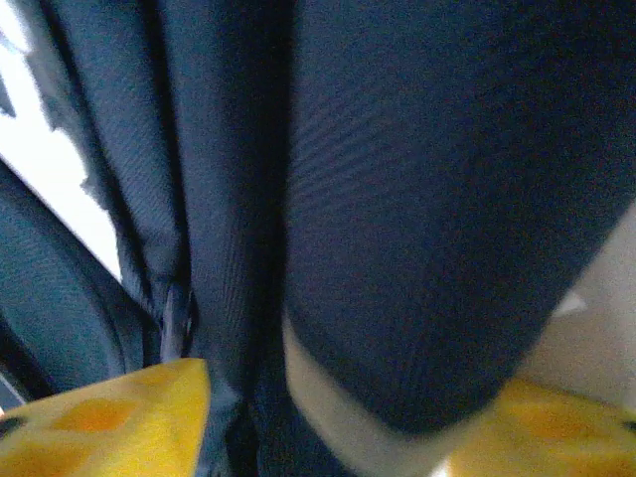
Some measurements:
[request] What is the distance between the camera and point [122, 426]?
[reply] Depth: 62 mm.
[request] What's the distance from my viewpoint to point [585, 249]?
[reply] The camera is 54 mm from point [585, 249].
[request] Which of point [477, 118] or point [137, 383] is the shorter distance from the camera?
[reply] Point [477, 118].
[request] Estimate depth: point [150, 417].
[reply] Somewhere near 65 mm.
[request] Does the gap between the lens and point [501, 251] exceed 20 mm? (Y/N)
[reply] Y
